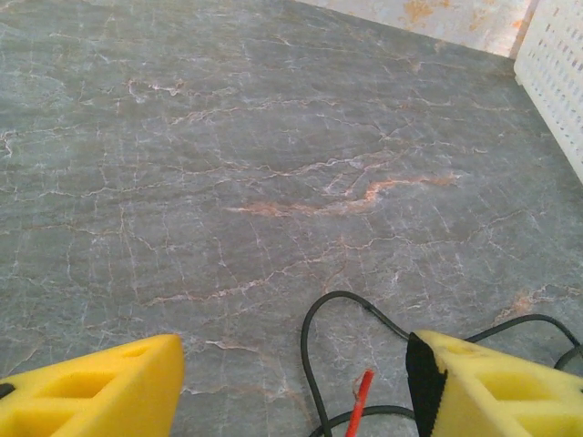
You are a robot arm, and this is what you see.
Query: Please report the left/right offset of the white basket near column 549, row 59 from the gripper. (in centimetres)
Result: 24.0 centimeters right
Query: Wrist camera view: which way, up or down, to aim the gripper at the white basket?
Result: up
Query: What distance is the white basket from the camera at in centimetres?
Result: 33.2 centimeters
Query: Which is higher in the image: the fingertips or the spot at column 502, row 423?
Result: the fingertips
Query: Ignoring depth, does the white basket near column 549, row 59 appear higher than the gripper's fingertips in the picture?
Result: yes
